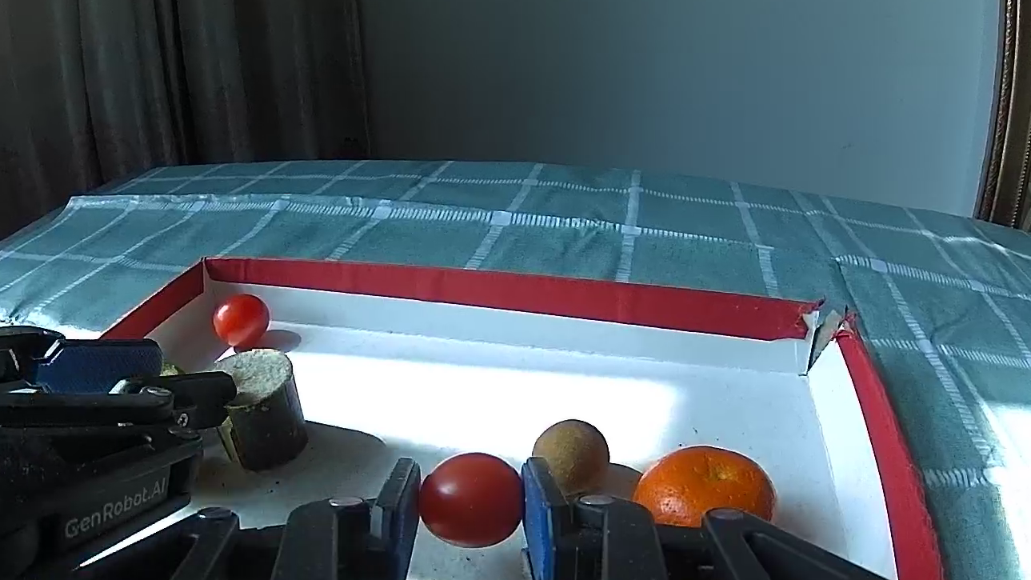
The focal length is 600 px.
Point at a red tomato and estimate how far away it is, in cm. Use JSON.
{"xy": [473, 495], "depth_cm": 12.0}
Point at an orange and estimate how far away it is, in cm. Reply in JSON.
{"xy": [696, 481], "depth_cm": 15.7}
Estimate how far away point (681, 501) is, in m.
0.154
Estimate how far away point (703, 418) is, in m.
0.224
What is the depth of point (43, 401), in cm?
10.6
